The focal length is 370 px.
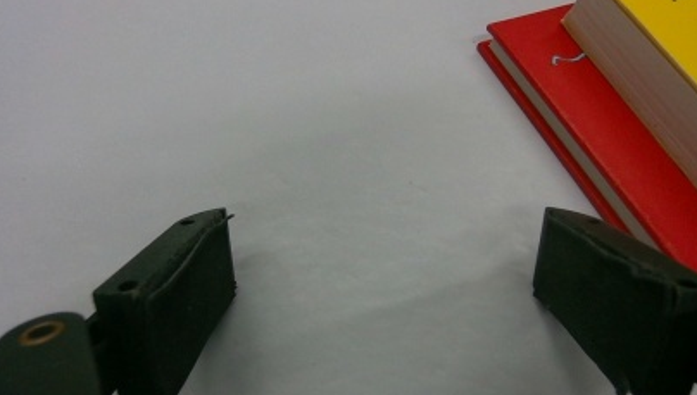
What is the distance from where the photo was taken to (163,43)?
0.467ft

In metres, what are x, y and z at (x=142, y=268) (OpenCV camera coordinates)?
(-0.035, 0.012, 0.064)

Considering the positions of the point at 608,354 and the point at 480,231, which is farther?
the point at 480,231

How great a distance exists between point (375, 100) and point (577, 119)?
0.207ft

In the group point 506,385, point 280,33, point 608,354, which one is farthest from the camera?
point 280,33

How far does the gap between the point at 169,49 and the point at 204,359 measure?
11.2cm

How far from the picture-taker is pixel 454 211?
0.110 m

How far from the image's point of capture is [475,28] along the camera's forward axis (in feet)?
0.481

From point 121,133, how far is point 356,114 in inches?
3.05

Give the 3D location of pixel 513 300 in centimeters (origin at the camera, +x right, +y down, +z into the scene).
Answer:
(4.4, 2.7, 9.8)

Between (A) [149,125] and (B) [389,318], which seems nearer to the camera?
(B) [389,318]

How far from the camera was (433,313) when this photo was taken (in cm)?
9.7

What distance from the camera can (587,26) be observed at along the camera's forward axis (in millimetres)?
119

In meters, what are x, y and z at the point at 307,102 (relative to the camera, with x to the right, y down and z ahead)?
(-0.014, -0.033, 0.129)

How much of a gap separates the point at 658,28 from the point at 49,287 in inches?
7.12

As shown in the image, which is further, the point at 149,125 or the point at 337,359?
the point at 149,125

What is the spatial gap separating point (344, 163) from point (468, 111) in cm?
4.7

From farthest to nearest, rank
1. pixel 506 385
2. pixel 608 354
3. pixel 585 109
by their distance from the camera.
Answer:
pixel 585 109 → pixel 506 385 → pixel 608 354

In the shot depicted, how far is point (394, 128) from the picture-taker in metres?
0.124

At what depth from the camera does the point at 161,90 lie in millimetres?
132

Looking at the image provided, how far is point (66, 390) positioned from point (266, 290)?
0.180ft

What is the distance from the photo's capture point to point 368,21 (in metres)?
0.148

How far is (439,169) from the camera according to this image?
11.6cm
